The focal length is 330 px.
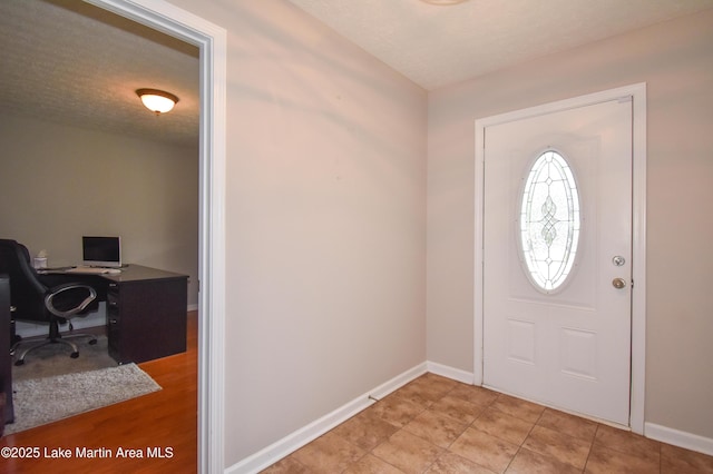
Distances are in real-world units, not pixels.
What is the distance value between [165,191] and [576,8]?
5551 millimetres

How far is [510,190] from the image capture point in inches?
106

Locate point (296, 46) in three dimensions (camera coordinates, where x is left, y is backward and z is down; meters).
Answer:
(0.36, -2.02, -1.15)

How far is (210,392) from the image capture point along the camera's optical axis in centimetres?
162

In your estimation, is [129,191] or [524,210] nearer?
[524,210]

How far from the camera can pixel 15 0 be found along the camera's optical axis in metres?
2.01

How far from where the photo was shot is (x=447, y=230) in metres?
3.06

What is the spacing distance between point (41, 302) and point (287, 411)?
10.2 ft

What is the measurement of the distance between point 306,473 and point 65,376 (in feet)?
8.63

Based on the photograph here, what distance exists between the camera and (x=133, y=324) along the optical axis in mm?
3346

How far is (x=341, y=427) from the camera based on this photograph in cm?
222

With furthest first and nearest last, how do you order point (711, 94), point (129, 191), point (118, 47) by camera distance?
point (129, 191) > point (118, 47) > point (711, 94)

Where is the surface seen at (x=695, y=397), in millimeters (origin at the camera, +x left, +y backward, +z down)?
(-2038, -2012, 967)

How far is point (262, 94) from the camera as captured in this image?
184 centimetres

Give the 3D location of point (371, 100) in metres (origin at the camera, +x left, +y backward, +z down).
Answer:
(-0.12, -2.57, -1.05)

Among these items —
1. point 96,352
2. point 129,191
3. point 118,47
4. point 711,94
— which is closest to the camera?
point 711,94

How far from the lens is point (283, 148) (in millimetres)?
1954

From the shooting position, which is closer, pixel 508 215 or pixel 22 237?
pixel 508 215

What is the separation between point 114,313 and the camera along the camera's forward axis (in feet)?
11.2

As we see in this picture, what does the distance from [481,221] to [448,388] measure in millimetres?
1429

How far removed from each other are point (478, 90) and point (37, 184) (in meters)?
5.34

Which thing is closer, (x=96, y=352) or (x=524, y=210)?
(x=524, y=210)

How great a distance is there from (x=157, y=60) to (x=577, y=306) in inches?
149
